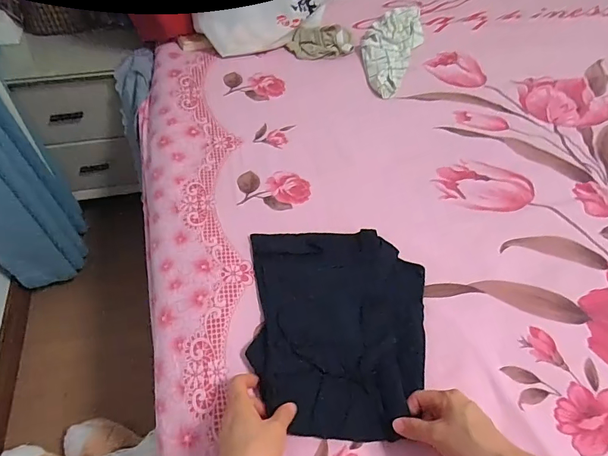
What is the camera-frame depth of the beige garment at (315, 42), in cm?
91.9
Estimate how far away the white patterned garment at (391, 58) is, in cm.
93.9
